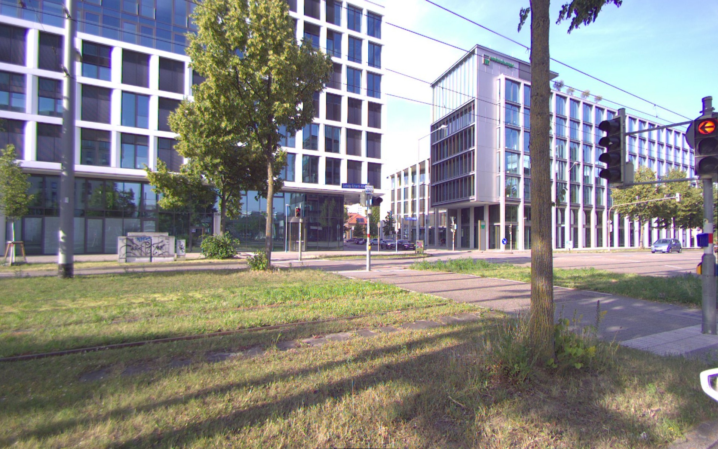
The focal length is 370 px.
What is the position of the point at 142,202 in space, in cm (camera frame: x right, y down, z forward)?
(-1996, -210, 3351)

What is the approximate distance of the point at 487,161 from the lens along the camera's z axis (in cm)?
5363

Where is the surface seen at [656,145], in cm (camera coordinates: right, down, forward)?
(6316, -1683, 7889)

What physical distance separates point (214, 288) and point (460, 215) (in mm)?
65360

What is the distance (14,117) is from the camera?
27716 millimetres

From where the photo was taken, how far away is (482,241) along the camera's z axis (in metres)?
52.0

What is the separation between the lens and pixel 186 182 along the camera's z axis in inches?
862

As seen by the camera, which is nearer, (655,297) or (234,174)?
(655,297)

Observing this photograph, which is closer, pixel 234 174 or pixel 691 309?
pixel 691 309

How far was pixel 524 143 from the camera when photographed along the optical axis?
374cm

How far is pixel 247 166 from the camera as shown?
23380mm

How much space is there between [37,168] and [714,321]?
3963cm

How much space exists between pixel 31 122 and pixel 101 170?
212 inches

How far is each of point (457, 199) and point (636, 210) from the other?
79.0 feet

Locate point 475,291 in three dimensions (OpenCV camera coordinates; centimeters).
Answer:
(265, 144, 863)

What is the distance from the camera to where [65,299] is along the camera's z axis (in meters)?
7.36

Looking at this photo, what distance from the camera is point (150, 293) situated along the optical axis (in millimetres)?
8135

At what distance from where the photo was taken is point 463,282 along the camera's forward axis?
10.0m

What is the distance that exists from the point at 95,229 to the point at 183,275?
27.0 metres

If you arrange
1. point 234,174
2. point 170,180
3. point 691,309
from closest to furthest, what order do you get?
point 691,309 → point 170,180 → point 234,174

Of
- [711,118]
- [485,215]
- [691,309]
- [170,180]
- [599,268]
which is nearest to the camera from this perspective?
[711,118]

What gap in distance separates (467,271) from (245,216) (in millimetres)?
29373

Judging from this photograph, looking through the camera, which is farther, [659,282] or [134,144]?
[134,144]
